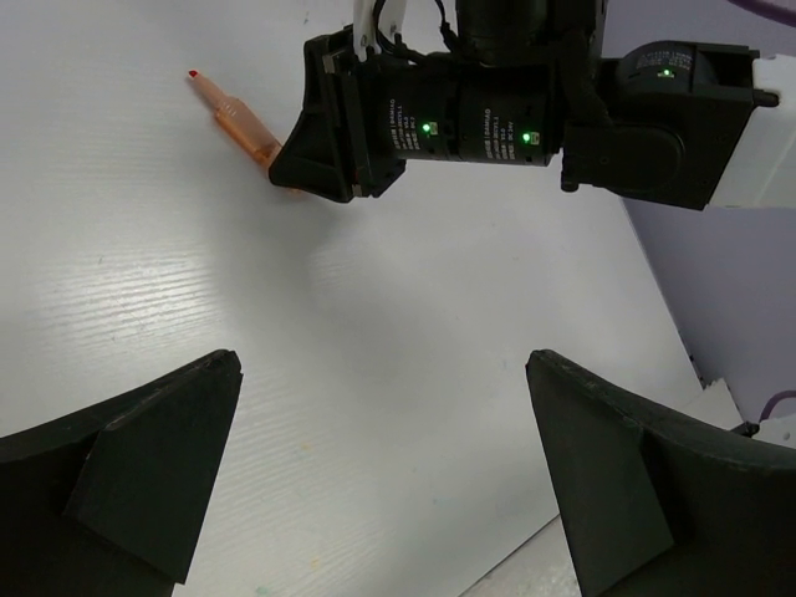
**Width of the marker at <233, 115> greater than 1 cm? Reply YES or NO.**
YES

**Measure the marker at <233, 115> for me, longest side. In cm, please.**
approx. 8.5 cm

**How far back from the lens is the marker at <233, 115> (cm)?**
approx. 35.5 cm

